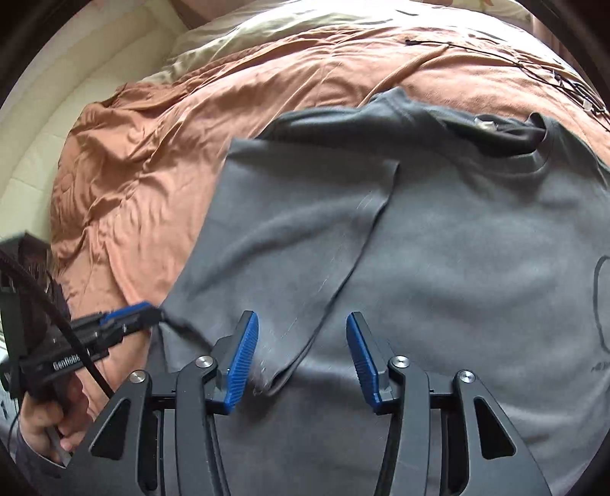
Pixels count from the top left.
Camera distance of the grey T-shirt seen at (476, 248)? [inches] Looks like 5.3 inches.
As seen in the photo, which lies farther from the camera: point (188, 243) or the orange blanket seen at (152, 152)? I think the orange blanket seen at (152, 152).
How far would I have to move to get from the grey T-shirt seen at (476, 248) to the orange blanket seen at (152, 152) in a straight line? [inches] ~21.6 inches
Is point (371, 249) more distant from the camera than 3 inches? yep
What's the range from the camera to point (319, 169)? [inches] Maybe 8.0 inches.
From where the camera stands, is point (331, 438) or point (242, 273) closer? That's point (331, 438).
